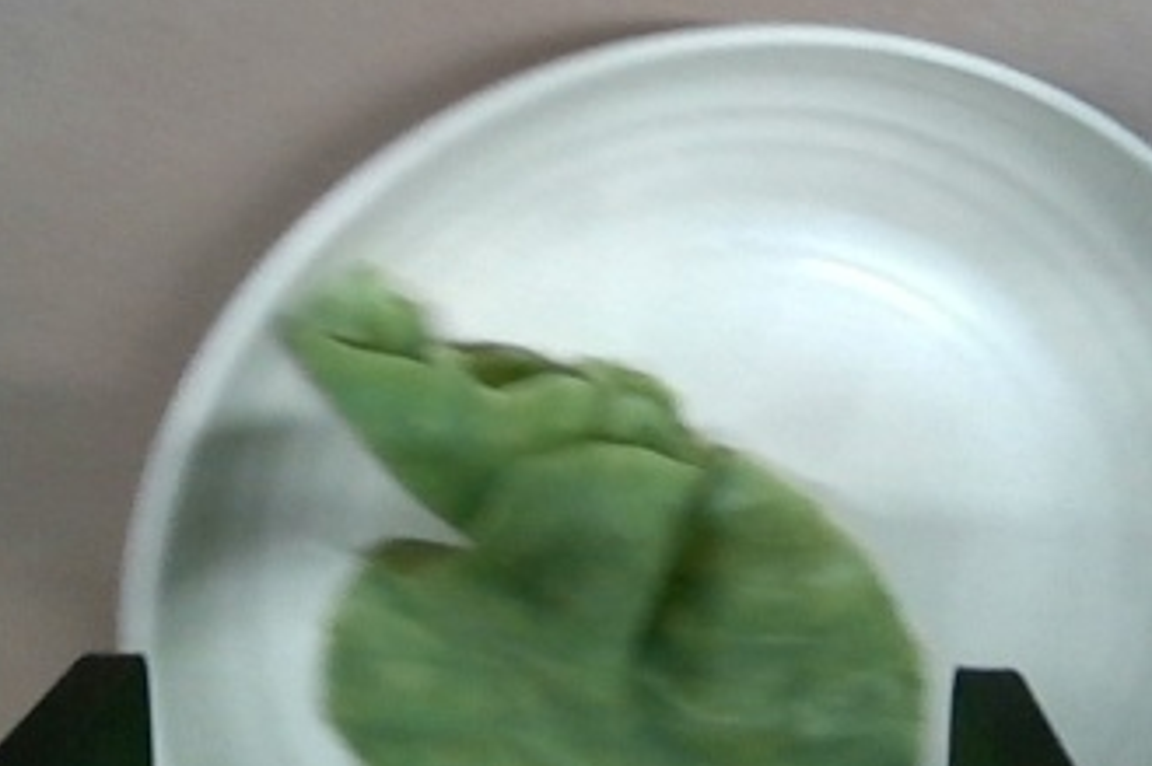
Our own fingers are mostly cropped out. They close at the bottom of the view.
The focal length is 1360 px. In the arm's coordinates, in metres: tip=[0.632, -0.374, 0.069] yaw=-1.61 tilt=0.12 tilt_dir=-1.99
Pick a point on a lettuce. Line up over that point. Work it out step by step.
Lettuce: at (628, 690)
Going straight down, the gripper lands at: (537, 562)
Error right in the picture ≈ 0.014 m
Error up in the picture ≈ -0.024 m
Picture right, in the arm's axes = (cos(yaw), sin(yaw)) = (cos(-1.61), sin(-1.61)) = (-0.039, -0.999)
Picture up, in the arm's axes = (-sin(yaw), cos(yaw)) = (0.999, -0.039)
Move = error right · picture right + error up · picture up = 0.014 · (-0.039, -0.999) + (-0.024) · (0.999, -0.039) = (-0.025, -0.013) m
Goal = tip + move = (0.632, -0.374) + (-0.025, -0.013) = (0.607, -0.387) m
Length of the move = √((-0.025)² + (-0.013)²) = 0.028 m
Lined up to begin with (within 0.02 m)? 0.028 ≥ 0.02, so no
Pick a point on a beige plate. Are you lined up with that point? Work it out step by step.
Beige plate: at (1048, 344)
Going straight down, the gripper lands at: (537, 562)
Error right in the picture ≈ 0.088 m
Error up in the picture ≈ 0.030 m
Picture right, in the arm's axes = (cos(yaw), sin(yaw)) = (cos(-1.61), sin(-1.61)) = (-0.039, -0.999)
Picture up, in the arm's axes = (-sin(yaw), cos(yaw)) = (0.999, -0.039)
Move = error right · picture right + error up · picture up = 0.088 · (-0.039, -0.999) + 0.030 · (0.999, -0.039) = (0.027, -0.089) m
Goal = tip + move = (0.632, -0.374) + (0.027, -0.089) = (0.659, -0.463) m
Length of the move = √(0.027² + (-0.089)²) = 0.093 m
Lined up (within 0.02 m)? 0.093 ≥ 0.02, so no
